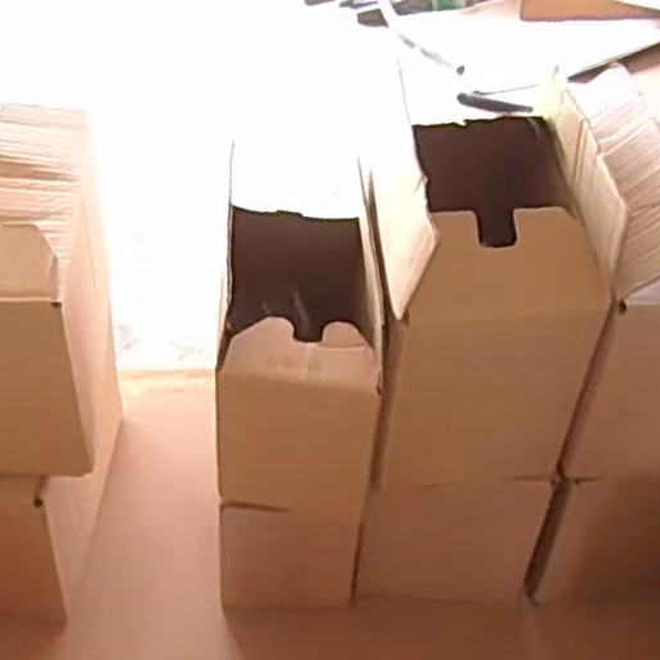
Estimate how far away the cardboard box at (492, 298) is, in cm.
63.3
